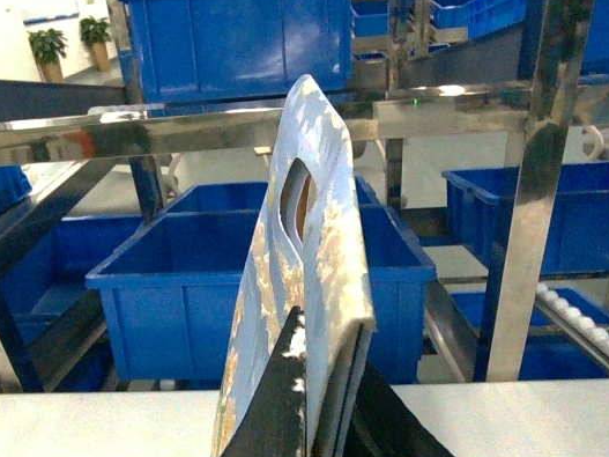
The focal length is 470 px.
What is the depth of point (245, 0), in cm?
66.3
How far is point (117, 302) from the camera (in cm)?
64.3
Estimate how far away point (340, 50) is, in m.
0.68
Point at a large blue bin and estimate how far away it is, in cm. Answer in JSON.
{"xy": [197, 52], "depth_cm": 69.9}
